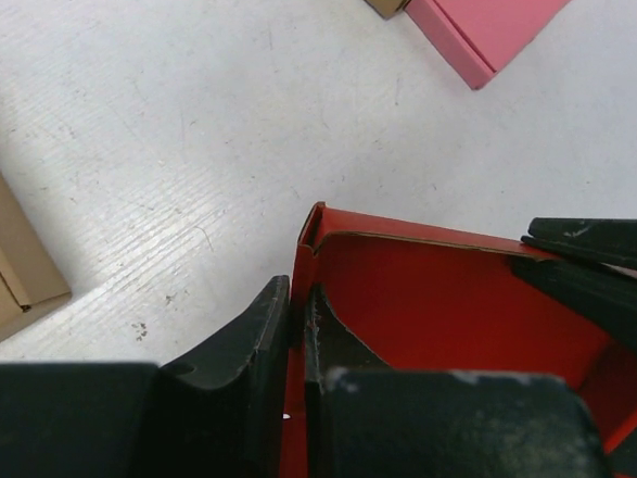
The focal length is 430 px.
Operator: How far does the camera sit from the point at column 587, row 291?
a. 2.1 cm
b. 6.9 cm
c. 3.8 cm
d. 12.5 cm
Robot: d
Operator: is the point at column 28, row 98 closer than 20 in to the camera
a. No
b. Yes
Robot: b
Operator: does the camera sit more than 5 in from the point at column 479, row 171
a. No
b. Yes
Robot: b
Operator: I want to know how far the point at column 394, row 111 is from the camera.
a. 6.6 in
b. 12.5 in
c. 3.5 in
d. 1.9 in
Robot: b
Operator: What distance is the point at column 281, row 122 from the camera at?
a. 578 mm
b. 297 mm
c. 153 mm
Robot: b
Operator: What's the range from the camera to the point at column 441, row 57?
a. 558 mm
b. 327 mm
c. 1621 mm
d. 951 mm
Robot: b
